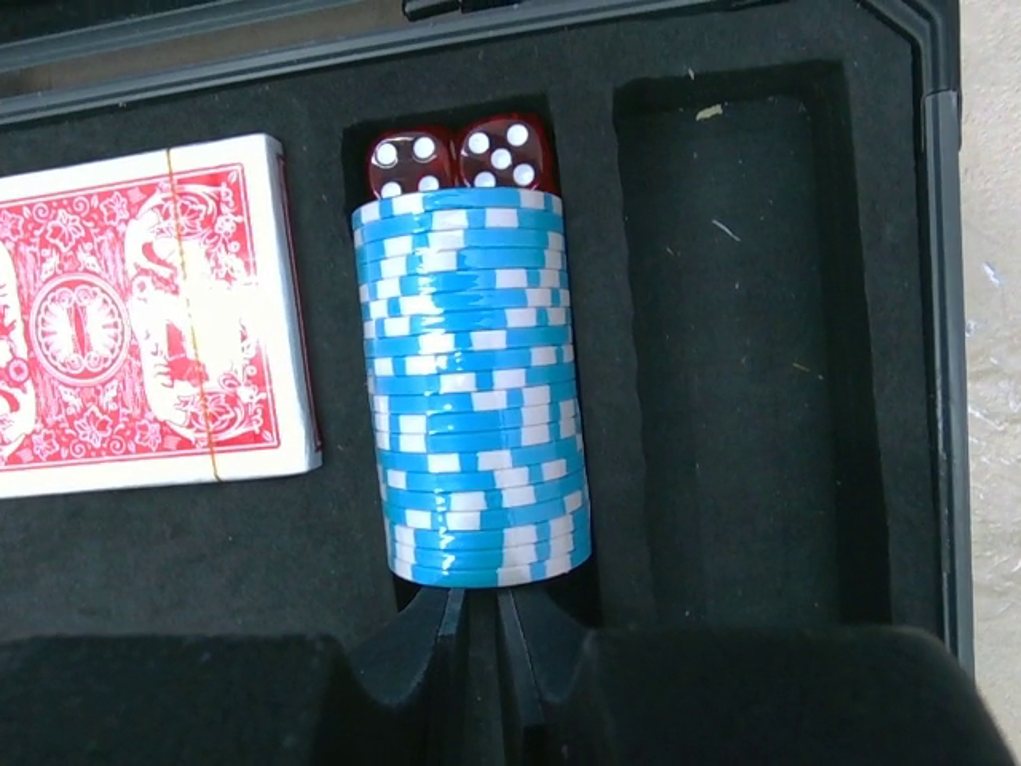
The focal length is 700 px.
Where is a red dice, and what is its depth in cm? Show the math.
Location: (412, 160)
Opposite edges: (369, 168), (453, 154)
Apparent size = √((453 - 369)² + (168 - 154)²) = 85 px
True size ≈ 1.6 cm
Distance from the camera = focal length · true size / apparent size = 700 · 1.6 / 85 = 13.2 cm
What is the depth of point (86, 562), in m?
0.150
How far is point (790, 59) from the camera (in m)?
0.119
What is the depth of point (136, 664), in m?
0.033
